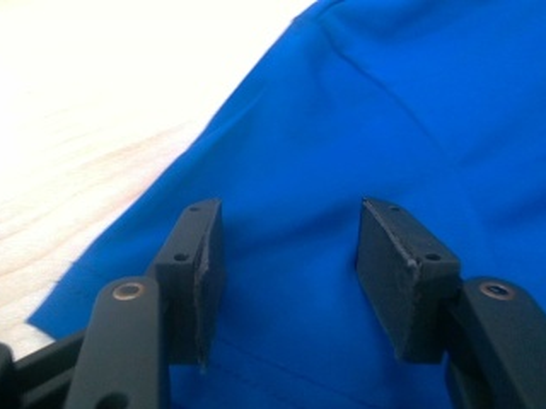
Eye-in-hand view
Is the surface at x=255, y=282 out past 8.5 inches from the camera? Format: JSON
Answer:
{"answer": false}
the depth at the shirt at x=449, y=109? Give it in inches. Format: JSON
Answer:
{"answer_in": 5.3}
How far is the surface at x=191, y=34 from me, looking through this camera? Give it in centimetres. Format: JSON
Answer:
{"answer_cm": 15.7}
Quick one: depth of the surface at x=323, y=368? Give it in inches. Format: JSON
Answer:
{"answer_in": 3.4}
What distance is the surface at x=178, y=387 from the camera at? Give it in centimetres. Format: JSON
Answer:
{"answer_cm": 8.3}
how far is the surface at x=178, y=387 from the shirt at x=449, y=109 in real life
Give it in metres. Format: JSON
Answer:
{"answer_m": 0.124}
